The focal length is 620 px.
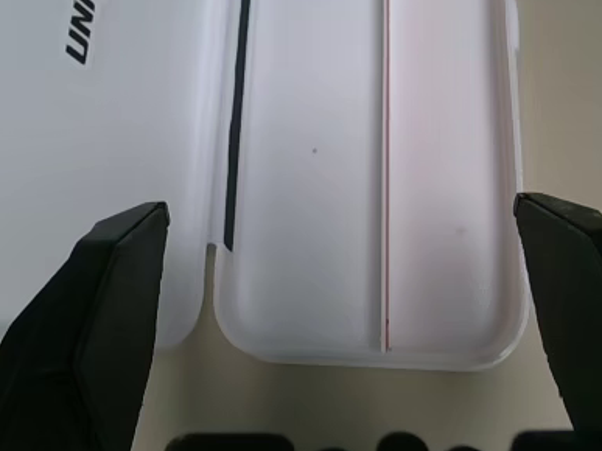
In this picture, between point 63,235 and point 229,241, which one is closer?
point 63,235

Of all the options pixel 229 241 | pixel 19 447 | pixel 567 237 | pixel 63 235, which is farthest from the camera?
pixel 229 241

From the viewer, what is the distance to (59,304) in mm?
87

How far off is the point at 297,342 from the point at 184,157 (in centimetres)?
6.1

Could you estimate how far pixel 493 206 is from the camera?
17.3 cm

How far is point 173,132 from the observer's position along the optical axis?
0.173 m

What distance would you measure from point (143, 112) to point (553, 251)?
0.363 ft

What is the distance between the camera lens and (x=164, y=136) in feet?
0.559

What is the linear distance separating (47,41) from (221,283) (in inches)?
3.07

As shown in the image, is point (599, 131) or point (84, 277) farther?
point (599, 131)

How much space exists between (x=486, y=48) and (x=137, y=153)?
109 mm

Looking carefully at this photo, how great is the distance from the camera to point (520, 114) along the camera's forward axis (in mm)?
181

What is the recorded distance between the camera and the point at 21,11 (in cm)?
13.9

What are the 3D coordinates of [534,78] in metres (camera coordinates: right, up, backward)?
(0.070, 0.044, -0.184)

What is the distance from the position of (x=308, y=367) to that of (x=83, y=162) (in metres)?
0.081

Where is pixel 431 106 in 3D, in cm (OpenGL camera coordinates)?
(3.9, 3.6, -18.4)

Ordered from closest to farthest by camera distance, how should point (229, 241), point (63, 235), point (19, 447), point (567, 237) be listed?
point (19, 447) < point (567, 237) < point (63, 235) < point (229, 241)

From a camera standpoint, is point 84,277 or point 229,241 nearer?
point 84,277

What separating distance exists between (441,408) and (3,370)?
11.7cm

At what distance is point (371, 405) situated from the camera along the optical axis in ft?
0.544

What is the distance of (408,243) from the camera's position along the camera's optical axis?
0.174m

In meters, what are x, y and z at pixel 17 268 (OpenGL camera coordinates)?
(-0.061, -0.009, -0.132)

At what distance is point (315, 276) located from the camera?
0.175 meters
